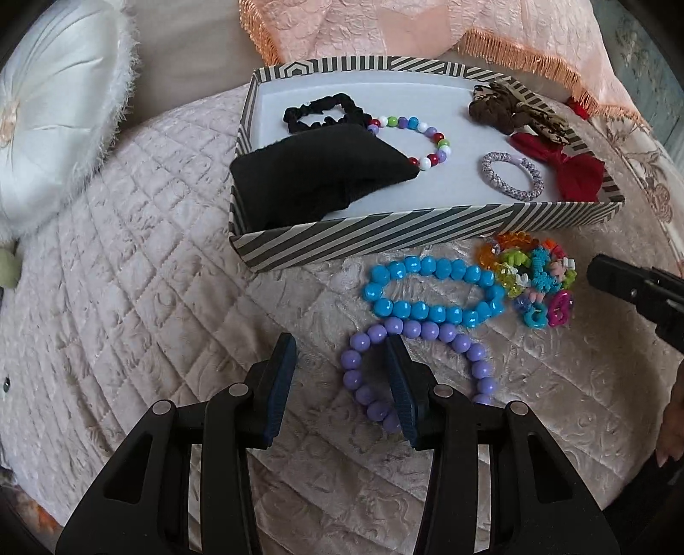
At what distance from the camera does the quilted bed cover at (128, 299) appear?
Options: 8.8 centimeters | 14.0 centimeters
14.0 centimeters

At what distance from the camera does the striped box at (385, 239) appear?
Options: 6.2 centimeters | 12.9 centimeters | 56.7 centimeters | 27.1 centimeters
12.9 centimeters

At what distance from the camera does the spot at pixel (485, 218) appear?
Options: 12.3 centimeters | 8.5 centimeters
12.3 centimeters

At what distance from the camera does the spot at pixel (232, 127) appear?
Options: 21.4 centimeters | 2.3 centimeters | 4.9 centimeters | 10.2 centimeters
21.4 centimeters

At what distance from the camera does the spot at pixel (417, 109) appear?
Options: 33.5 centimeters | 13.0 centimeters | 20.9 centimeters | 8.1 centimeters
20.9 centimeters

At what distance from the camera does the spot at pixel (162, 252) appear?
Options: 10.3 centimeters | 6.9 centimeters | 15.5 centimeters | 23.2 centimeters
15.5 centimeters

